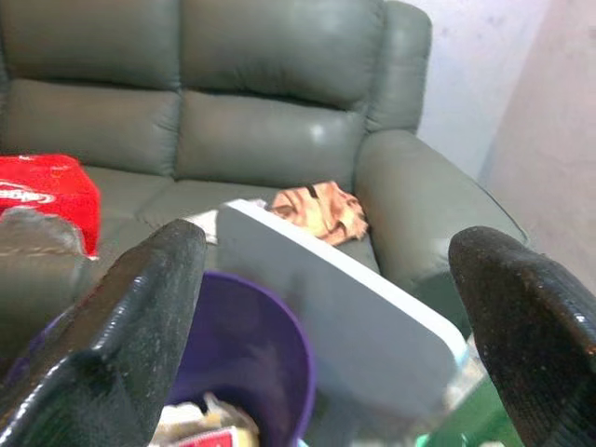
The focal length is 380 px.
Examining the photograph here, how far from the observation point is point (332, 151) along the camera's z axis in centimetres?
101.0

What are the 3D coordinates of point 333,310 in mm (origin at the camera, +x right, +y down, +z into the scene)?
(44, 110, 454)

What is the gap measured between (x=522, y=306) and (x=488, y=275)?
0.041ft

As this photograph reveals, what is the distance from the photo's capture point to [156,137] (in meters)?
1.030

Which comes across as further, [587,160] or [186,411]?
[587,160]

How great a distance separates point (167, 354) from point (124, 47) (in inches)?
43.63

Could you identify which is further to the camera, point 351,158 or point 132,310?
point 351,158

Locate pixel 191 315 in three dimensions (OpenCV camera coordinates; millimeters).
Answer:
(-26, 24, 94)

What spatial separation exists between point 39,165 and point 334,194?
686 mm

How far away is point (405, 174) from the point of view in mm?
855

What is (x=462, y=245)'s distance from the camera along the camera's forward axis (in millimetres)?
94

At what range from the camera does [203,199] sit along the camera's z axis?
3.039ft

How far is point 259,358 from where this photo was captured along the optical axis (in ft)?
1.613

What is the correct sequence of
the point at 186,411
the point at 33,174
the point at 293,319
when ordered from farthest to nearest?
the point at 186,411 → the point at 293,319 → the point at 33,174

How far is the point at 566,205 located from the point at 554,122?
246 millimetres

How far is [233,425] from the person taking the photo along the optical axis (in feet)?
1.708

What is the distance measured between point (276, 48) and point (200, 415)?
32.50 inches

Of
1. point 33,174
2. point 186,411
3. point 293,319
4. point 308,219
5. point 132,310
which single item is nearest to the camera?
point 132,310

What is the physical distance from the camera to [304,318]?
49.1cm

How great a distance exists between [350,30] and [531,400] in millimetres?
1029

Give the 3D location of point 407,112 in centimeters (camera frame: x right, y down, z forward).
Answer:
(30.6, -29.8, 105.1)

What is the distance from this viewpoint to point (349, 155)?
1026 millimetres

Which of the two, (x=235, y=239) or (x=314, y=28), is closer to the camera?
(x=235, y=239)
